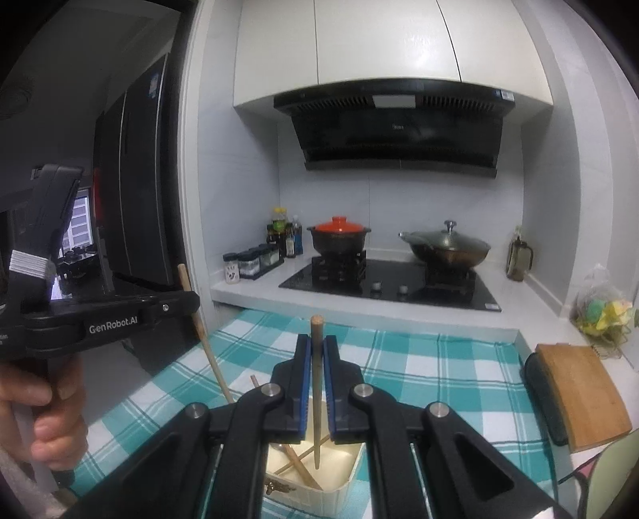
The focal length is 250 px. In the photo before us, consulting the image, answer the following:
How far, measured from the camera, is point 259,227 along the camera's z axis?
1.11 metres

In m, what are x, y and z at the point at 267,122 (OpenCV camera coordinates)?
(-0.237, -0.769, 1.038)

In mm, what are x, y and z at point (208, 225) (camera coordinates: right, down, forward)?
(-383, -182, 813)

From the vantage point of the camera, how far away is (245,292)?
818mm

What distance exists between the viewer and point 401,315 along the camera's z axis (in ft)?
2.05

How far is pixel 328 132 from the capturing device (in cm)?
89.5

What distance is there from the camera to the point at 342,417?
0.07 m

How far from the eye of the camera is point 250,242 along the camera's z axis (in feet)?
3.48

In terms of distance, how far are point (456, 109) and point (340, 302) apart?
0.83 m

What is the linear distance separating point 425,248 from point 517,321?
37.9 centimetres

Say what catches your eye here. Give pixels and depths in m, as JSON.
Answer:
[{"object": "dark fridge", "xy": [131, 180], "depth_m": 0.818}]

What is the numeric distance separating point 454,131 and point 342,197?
61.5 centimetres

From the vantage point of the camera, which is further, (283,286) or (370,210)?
(370,210)

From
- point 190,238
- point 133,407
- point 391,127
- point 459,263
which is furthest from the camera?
point 391,127

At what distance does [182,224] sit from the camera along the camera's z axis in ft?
2.38

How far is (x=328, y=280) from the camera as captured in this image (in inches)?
34.78

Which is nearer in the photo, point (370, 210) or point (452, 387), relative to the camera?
point (452, 387)

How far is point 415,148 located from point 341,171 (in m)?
0.38
